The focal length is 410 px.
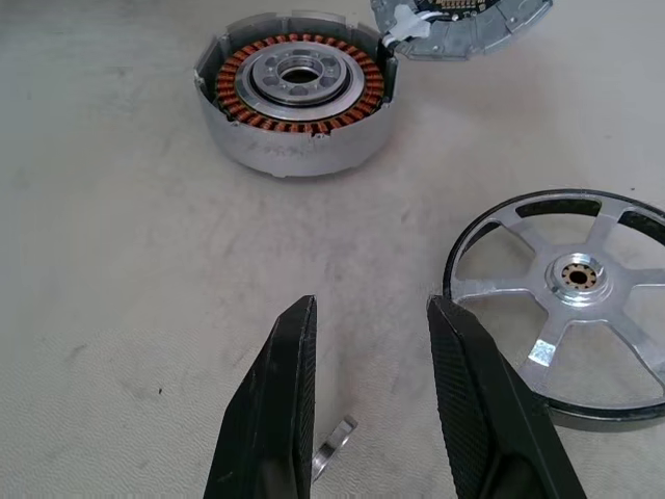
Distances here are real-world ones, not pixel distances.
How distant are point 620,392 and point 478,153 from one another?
0.109 meters

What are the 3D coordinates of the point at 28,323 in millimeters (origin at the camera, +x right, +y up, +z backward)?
(-101, -26, -136)

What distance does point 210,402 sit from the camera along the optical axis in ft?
0.408

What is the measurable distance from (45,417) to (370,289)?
109mm

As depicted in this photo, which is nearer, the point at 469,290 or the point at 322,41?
the point at 469,290

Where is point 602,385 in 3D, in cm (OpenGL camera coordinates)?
(8.8, -4.4, -12.9)

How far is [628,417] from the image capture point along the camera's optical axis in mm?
99

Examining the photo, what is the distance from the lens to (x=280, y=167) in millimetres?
165

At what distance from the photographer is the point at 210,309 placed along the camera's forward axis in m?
0.141

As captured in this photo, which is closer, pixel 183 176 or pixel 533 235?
pixel 533 235

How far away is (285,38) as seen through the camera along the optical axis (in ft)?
0.655

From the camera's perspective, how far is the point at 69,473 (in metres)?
0.113

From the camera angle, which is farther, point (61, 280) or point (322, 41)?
point (322, 41)

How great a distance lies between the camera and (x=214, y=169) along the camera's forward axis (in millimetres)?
177

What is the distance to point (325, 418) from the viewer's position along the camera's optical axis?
122mm

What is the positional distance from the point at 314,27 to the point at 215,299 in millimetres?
142

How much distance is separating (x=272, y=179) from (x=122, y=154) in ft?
0.227

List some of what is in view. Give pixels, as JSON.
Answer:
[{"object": "tiny loose ring", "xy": [334, 447]}]
